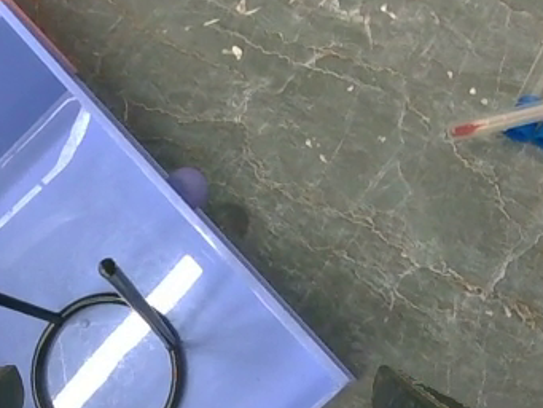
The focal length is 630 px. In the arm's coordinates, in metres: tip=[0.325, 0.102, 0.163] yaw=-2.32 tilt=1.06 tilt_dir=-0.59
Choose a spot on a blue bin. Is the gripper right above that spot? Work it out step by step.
Blue bin: at (3, 182)
Going straight down, the gripper lands at: (284, 396)
Error right in the image ≈ -0.153 m
Error up in the image ≈ 0.119 m
Image right, in the arm's axes = (cos(yaw), sin(yaw)) = (cos(-2.32), sin(-2.32)) = (-0.681, -0.732)
Image up, in the arm's axes = (-sin(yaw), cos(yaw)) = (0.732, -0.681)
Move = error right × image right + error up × image up = -0.153 × (-0.681, -0.732) + 0.119 × (0.732, -0.681) = (0.191, 0.031) m
New position = tip + move = (0.325, 0.102) + (0.191, 0.031) = (0.516, 0.133) m
Distance to move = √(0.191² + 0.031²) = 0.193 m
Lined up (within 0.02 m)? 0.193 ≥ 0.02, so no
